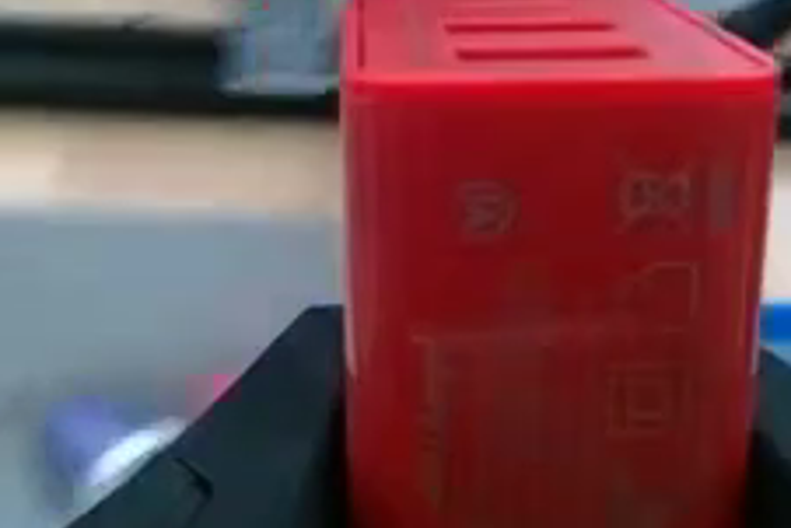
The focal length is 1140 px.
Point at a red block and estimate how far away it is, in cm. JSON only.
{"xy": [558, 103], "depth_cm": 7.0}
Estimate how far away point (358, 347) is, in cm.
7.5
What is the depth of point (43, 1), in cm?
63.1
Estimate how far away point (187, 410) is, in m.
0.360
